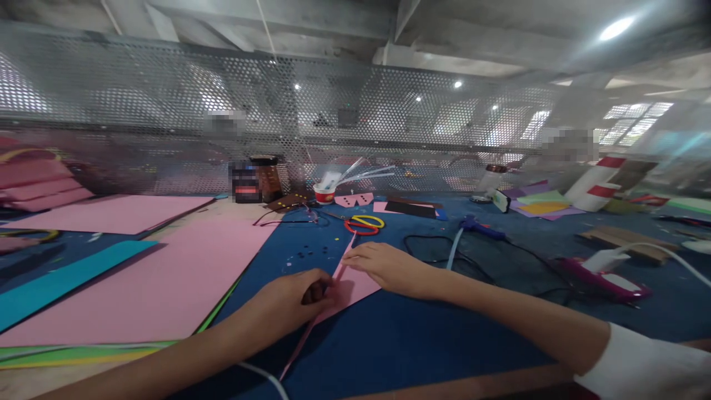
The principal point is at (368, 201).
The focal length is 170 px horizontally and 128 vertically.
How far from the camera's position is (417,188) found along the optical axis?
805 millimetres

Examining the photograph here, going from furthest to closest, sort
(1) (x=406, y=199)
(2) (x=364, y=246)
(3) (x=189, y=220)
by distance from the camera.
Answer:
(1) (x=406, y=199)
(3) (x=189, y=220)
(2) (x=364, y=246)

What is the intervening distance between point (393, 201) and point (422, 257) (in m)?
0.308

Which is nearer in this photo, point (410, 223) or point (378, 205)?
point (410, 223)

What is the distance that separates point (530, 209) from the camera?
0.661 m

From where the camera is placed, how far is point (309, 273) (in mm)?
248

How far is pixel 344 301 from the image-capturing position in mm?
262

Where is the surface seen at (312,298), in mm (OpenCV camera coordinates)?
(-84, 192, 259)

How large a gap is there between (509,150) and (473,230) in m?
0.439

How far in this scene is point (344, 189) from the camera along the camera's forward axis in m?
0.743

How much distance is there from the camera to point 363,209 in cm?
56.8

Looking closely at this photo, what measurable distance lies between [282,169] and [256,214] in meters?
0.201

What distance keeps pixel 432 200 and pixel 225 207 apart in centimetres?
70.7

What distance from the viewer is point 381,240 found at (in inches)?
16.35

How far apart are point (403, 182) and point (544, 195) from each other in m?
0.619

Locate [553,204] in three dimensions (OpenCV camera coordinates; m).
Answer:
(0.745, 0.018, 0.703)

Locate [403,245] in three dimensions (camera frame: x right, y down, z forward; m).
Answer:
(0.081, 0.137, 0.407)

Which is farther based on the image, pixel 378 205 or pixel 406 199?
pixel 406 199

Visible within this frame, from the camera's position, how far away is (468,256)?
0.379 m

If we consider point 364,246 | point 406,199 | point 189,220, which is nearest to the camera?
point 364,246

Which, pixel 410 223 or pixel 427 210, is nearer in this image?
pixel 410 223

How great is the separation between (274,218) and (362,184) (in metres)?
0.411

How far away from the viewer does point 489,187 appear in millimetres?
718
